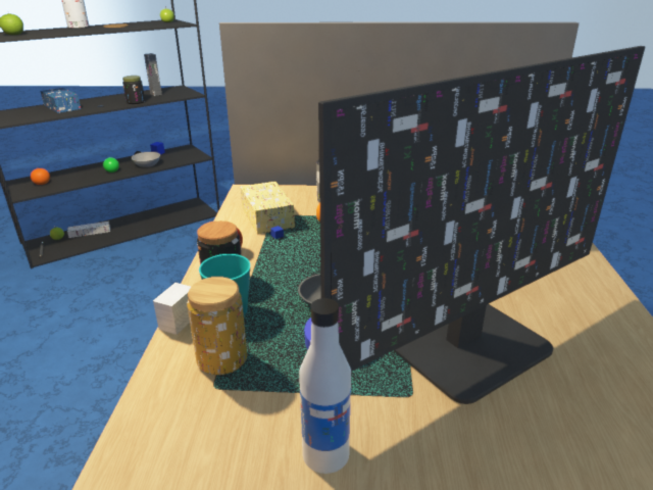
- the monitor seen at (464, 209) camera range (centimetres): 69
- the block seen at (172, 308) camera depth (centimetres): 87
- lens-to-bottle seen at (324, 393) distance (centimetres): 59
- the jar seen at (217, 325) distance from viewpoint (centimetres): 76
